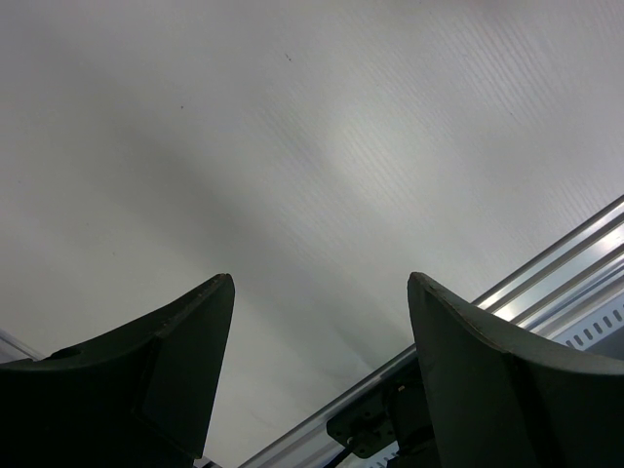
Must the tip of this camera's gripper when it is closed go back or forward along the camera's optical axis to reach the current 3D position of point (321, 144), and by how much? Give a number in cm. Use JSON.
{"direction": "forward", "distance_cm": 14.7}

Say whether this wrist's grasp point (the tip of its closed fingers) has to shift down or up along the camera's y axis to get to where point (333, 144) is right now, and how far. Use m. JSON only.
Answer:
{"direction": "up", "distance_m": 0.089}

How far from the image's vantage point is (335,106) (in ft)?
0.94

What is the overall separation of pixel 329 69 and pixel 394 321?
0.23 meters

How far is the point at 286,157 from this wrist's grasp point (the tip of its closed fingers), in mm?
171

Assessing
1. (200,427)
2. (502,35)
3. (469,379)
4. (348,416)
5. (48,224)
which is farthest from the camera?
(348,416)

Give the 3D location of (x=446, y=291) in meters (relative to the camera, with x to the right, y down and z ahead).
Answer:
(0.041, 0.018, 0.119)

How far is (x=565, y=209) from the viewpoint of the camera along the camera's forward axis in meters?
0.33

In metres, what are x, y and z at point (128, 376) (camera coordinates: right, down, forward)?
(-0.035, 0.026, 0.070)

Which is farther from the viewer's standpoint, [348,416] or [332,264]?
[348,416]

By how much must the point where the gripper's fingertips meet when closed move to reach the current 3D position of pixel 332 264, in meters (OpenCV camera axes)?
(0.013, 0.008, 0.191)

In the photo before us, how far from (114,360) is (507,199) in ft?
1.08

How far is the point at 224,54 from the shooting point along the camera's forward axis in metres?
0.27

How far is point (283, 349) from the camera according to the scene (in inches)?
14.74

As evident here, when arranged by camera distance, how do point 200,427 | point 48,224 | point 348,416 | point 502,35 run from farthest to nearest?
1. point 348,416
2. point 48,224
3. point 502,35
4. point 200,427

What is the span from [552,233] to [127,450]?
1.214ft

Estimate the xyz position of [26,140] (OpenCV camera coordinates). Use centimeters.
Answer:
(-21.7, -7.0, 28.1)

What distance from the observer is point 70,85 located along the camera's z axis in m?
0.27

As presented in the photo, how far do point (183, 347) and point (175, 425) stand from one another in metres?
0.02

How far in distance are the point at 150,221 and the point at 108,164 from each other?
0.05 m

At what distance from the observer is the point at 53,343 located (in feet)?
1.16

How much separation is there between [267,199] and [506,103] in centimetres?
20.2

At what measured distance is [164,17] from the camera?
255 mm

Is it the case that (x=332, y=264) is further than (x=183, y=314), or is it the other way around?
(x=332, y=264)

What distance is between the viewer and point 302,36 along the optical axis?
0.27 m

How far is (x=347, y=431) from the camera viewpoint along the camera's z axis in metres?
0.41

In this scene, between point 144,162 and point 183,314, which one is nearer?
point 183,314
